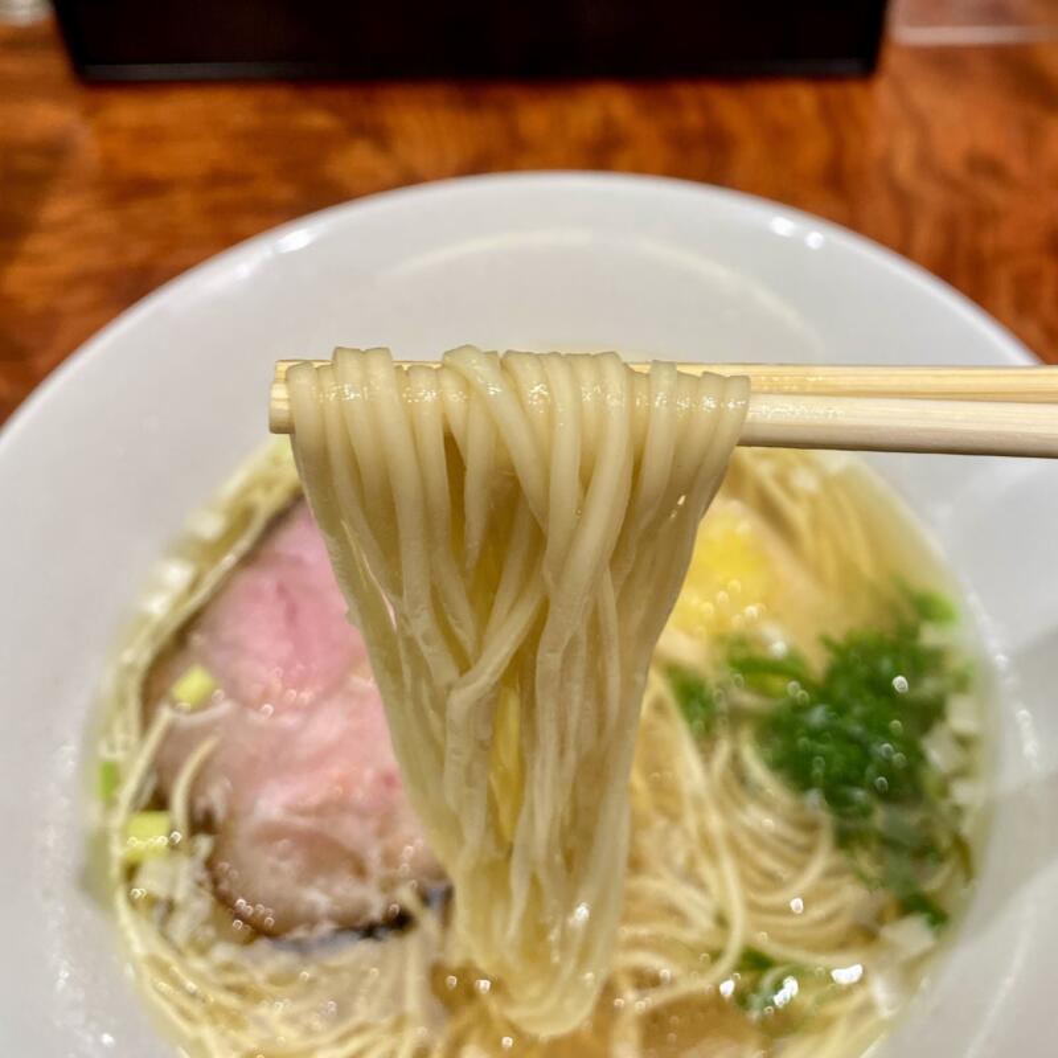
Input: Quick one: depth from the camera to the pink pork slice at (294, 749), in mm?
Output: 285 millimeters
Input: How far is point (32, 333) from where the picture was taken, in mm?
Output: 339 millimeters
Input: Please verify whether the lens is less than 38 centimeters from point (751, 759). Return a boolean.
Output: true
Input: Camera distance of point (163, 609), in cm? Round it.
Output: 29 centimeters
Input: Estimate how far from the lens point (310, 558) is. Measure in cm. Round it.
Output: 31 centimeters
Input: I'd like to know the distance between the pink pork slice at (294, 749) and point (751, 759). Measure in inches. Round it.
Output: 3 inches
